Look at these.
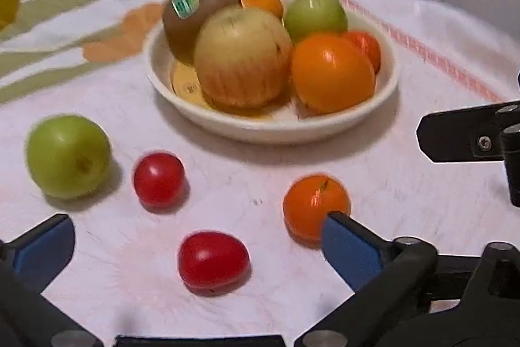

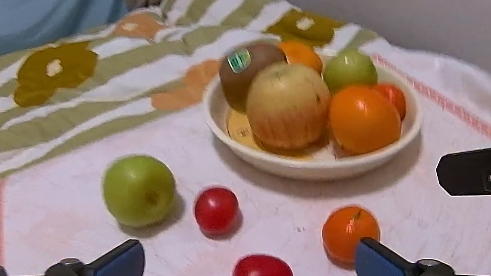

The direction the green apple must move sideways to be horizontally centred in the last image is right.
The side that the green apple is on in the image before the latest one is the left.
